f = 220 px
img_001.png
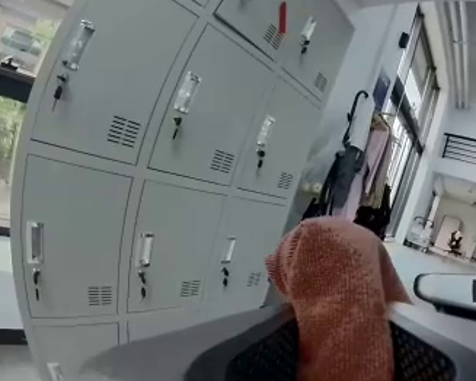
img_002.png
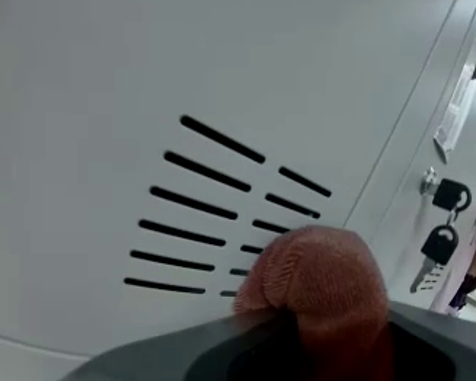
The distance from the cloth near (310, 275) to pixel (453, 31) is 17.7 cm.
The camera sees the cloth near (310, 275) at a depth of 7.6 cm.
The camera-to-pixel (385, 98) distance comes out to 8.0 cm.
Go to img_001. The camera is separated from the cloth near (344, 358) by 6.4 cm.
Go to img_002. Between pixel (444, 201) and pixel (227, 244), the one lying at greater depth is pixel (444, 201).
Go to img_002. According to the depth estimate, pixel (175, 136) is 6.4 cm from the camera.
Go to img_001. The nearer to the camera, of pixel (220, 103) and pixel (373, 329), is pixel (373, 329).
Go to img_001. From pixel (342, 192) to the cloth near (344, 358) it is 141.5 cm.
